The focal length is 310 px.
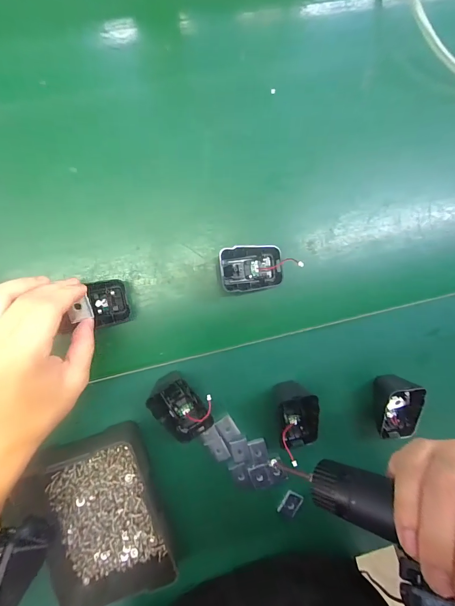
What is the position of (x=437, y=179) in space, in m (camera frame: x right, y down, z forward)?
(0.244, -0.144, 0.365)

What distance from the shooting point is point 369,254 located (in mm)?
367

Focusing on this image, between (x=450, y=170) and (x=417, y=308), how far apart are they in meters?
0.186

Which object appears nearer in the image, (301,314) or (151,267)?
(151,267)

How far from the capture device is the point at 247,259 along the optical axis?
34.2cm

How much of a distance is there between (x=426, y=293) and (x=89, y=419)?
0.440 m

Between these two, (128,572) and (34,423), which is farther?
(128,572)

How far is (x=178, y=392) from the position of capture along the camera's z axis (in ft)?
1.084

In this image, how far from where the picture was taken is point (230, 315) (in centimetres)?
35.6

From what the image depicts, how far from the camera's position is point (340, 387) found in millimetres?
382

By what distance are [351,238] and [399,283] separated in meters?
0.107

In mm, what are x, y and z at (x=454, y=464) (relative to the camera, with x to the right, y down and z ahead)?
(129, 92, 179)

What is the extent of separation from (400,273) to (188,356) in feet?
0.922

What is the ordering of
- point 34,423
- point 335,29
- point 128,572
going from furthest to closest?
point 335,29 > point 128,572 > point 34,423

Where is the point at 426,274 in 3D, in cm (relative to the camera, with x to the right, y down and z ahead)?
(25.2, -3.6, 40.0)

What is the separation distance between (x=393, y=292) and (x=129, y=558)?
17.22 inches

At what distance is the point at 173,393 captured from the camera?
330 mm

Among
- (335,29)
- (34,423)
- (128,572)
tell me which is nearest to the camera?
(34,423)

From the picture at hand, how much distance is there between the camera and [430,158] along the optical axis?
0.373 m

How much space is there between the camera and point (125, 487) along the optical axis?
1.057 ft

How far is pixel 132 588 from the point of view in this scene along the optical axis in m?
0.332

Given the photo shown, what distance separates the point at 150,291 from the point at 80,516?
0.795 ft

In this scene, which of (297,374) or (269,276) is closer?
(269,276)
